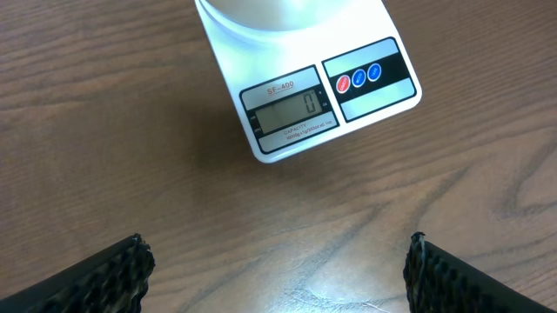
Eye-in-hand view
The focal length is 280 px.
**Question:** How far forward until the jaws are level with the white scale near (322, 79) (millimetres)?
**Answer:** Around 166 mm forward.

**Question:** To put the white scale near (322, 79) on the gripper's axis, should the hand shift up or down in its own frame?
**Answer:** Go up.

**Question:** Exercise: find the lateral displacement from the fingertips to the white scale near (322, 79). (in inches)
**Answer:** I'd say 1.4 in right.

